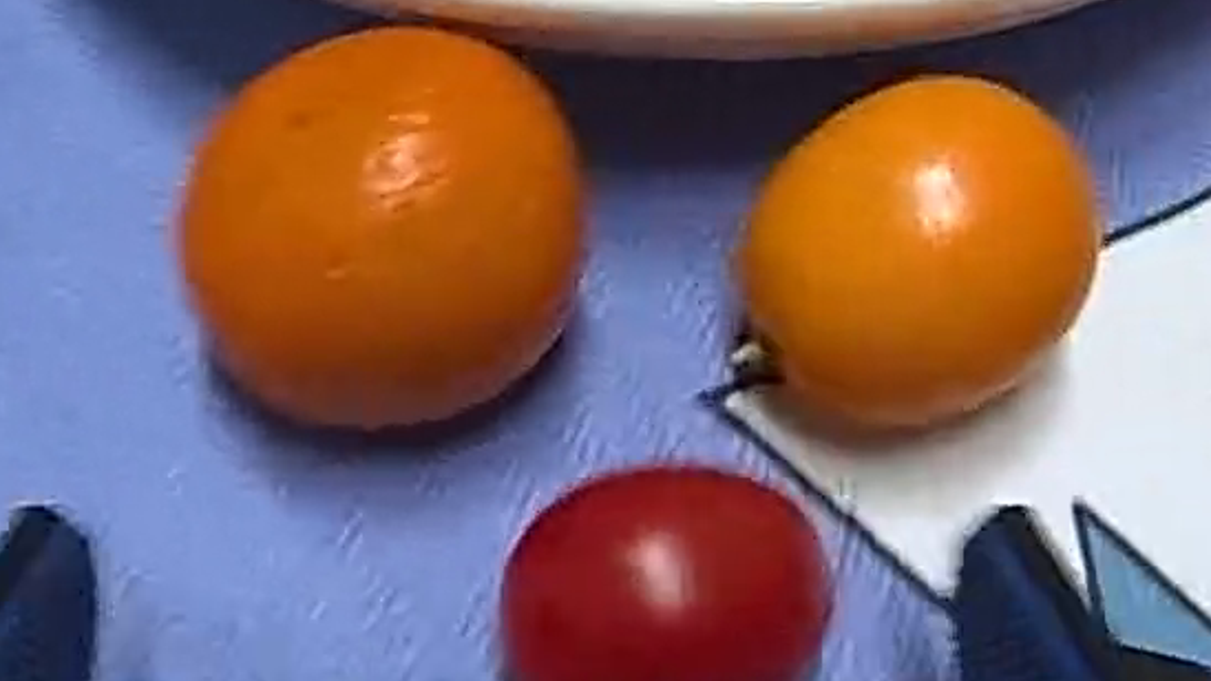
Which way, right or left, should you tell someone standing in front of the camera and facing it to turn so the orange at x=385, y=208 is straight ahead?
Right
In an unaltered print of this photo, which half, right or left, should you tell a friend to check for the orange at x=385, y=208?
Left
